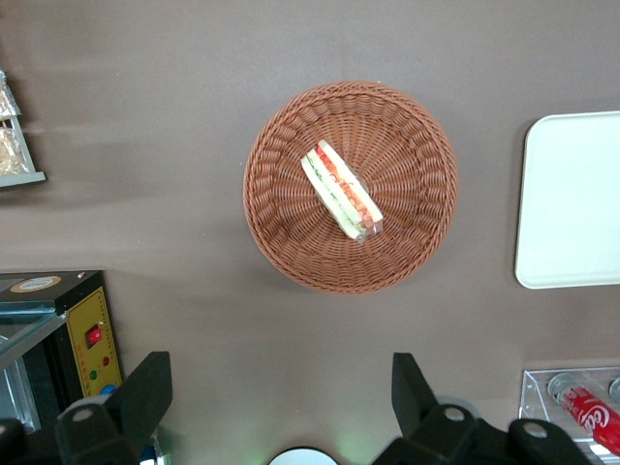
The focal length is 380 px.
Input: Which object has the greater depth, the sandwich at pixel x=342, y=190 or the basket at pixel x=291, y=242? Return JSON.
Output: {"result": "basket"}
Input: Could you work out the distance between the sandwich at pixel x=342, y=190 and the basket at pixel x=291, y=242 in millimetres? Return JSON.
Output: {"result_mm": 135}
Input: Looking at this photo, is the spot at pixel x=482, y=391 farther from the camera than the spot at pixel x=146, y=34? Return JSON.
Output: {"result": true}
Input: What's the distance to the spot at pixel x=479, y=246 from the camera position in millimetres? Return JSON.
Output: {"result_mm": 591}
